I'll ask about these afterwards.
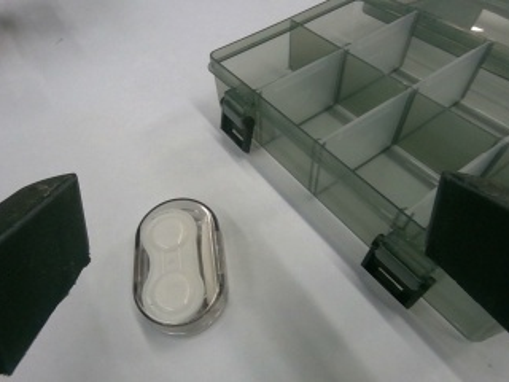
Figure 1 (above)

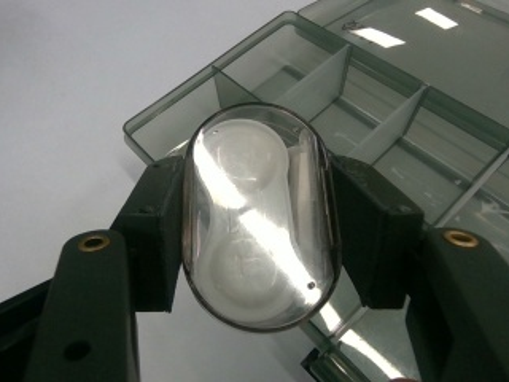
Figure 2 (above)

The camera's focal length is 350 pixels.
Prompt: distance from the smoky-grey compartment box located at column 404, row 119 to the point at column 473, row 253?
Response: 139 millimetres

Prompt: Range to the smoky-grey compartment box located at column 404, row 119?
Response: 193 millimetres

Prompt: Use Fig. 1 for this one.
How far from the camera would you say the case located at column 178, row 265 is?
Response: 153 millimetres

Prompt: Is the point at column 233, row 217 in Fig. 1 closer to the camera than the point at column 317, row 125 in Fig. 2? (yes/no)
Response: Yes

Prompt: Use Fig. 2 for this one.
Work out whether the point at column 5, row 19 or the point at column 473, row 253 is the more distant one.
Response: The point at column 5, row 19

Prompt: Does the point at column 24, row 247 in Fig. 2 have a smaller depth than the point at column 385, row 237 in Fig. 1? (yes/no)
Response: No

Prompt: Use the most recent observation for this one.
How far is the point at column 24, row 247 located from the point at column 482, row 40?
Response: 330 millimetres

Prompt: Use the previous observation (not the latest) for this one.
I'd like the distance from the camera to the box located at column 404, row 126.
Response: 197 millimetres

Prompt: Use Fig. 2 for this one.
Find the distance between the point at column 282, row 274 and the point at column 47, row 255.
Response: 166 millimetres

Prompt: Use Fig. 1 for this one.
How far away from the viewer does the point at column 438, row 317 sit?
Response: 153 millimetres

